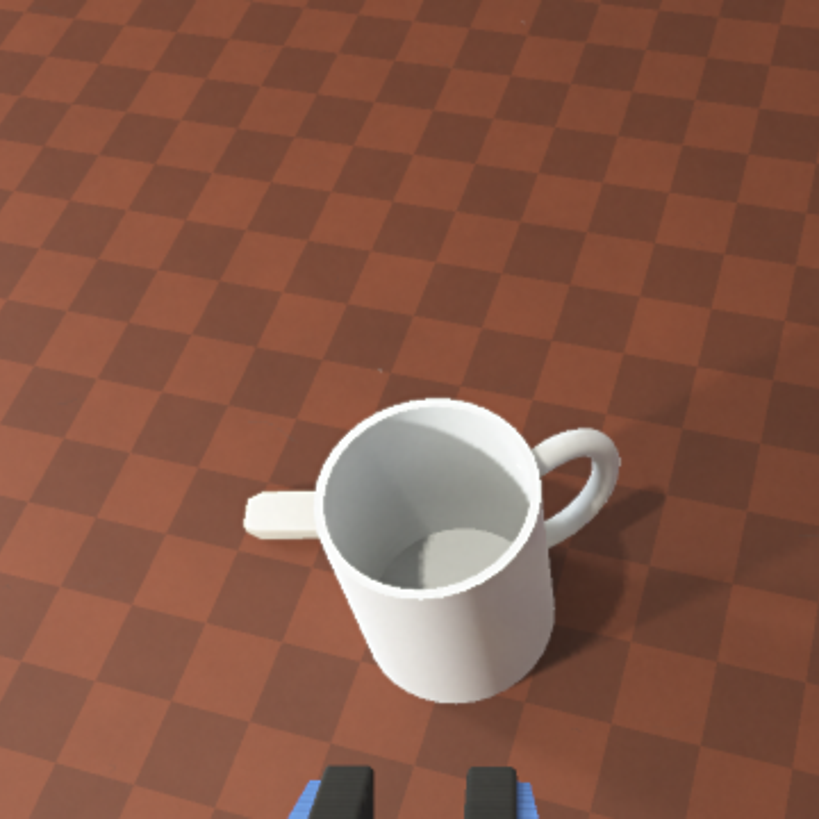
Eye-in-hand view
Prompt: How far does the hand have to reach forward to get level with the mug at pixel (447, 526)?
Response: 0.338 meters.

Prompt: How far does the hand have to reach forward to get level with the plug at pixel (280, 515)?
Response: 0.346 meters.

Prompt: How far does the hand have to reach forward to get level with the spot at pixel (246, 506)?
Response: 0.360 meters.

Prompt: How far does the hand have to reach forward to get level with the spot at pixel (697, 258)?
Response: 0.429 meters.

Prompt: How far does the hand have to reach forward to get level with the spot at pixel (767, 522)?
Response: 0.336 meters.

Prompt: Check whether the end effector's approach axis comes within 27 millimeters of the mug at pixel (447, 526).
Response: No.

